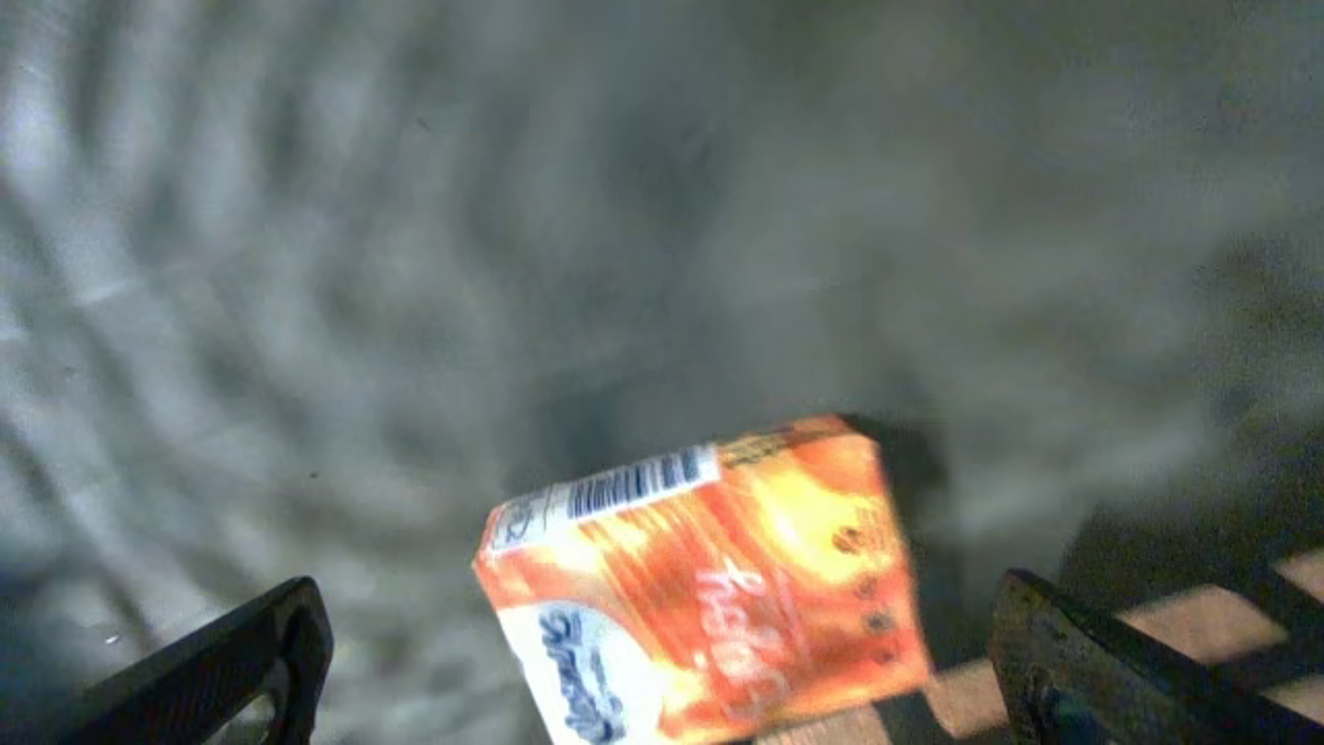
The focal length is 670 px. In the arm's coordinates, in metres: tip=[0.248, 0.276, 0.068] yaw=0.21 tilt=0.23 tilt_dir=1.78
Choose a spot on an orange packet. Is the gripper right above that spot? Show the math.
Orange packet: at (704, 590)
Spot straight below the gripper: (658, 559)
Error right in the image ≈ 0.007 m
Error up in the image ≈ -0.005 m
Image right, in the arm's axes = (cos(yaw), sin(yaw)) = (cos(0.21), sin(0.21)) = (0.978, 0.208)
Image up, in the arm's axes = (-sin(yaw), cos(yaw)) = (-0.208, 0.978)
Move = error right · image right + error up · image up = 0.007 · (0.978, 0.208) + (-0.005) · (-0.208, 0.978) = (0.008, -0.003) m
Target = tip + move = (0.248, 0.276) + (0.008, -0.003) = (0.256, 0.273) m
Length of the move = √(0.008² + (-0.003)²) = 0.009 m
Lined up (within 0.02 m)? 0.009 < 0.02, so yes
